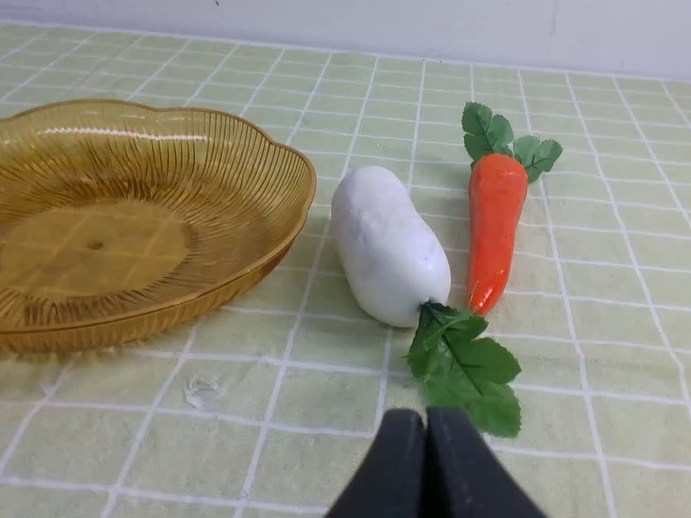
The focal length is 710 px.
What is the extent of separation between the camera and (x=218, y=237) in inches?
17.03

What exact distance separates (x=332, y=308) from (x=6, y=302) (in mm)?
163

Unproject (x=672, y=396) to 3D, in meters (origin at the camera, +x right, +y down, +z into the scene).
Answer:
(0.155, 0.066, 0.327)

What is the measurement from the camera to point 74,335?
31.1 cm

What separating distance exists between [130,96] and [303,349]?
0.362 metres

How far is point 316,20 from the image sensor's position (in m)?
0.744

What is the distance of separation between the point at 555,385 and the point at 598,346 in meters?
0.042

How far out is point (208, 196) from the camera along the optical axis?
1.549 ft

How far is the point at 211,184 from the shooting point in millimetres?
481

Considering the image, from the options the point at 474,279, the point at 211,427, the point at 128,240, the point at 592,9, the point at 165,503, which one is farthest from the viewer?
the point at 592,9

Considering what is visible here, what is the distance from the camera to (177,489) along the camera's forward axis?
28.2cm

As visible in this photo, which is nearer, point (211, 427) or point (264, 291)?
point (211, 427)

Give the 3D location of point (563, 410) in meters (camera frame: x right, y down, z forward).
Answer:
(0.100, 0.070, 0.320)

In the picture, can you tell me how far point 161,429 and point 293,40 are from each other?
1.785 feet

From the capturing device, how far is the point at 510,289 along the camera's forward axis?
398 millimetres

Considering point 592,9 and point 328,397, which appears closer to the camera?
point 328,397

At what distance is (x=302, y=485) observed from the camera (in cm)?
28.3

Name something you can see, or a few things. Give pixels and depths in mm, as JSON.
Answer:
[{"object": "amber plate", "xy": [81, 218], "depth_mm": 447}]
